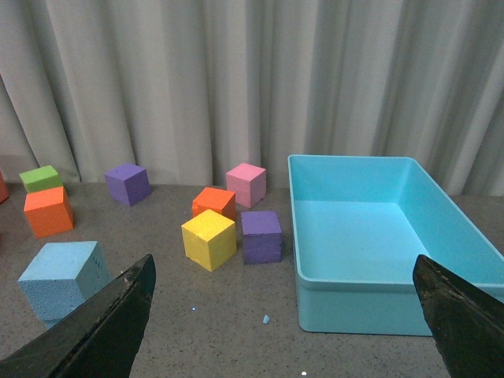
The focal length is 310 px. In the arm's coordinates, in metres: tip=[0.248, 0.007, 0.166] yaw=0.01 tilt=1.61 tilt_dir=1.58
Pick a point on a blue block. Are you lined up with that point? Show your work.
Blue block: pixel (67, 272)
Spot straight below the gripper: below the picture
Gap right in the picture ~ -0.201 m
Gap up in the picture ~ 0.165 m
Picture right, in the arm's axes = (cos(yaw), sin(yaw)) = (cos(0.01), sin(0.01)) = (1.000, 0.010)
Picture up, in the arm's axes = (-sin(yaw), cos(yaw)) = (-0.010, 1.000)
Move = gap right * picture right + gap up * picture up = -0.201 * (1.000, 0.010) + 0.165 * (-0.010, 1.000) = (-0.203, 0.163) m
Goal = tip + move = (0.248, 0.007) + (-0.203, 0.163) = (0.045, 0.170) m
Length of the move = sqrt((-0.203)**2 + 0.163**2) = 0.260 m
Lined up (within 0.02 m)? 0.260 >= 0.02, so no
